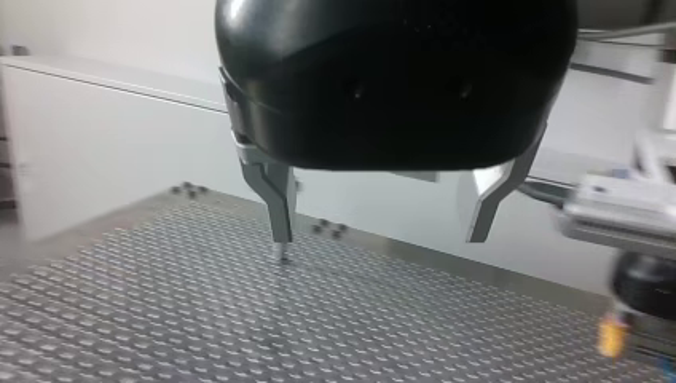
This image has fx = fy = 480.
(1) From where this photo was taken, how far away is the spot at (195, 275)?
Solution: 0.537 m.
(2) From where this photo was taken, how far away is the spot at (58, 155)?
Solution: 1.493 m.
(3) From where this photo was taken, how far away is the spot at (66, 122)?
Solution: 1.440 m.
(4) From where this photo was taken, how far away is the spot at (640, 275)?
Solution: 0.330 m.
